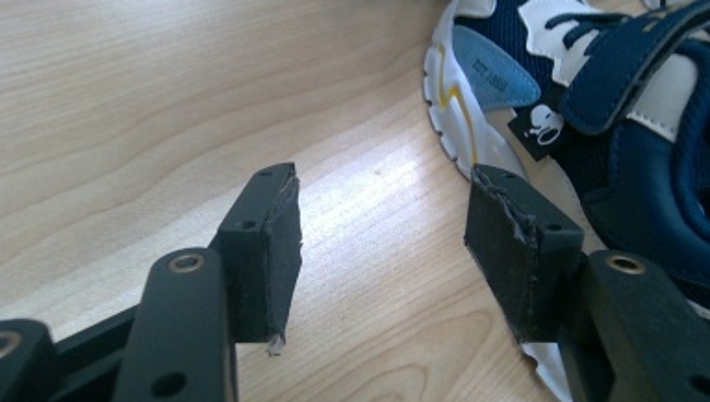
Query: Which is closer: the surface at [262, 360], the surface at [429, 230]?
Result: The surface at [262, 360]
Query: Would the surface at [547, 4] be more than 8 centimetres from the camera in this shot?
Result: Yes
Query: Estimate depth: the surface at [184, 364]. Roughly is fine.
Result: 5 centimetres
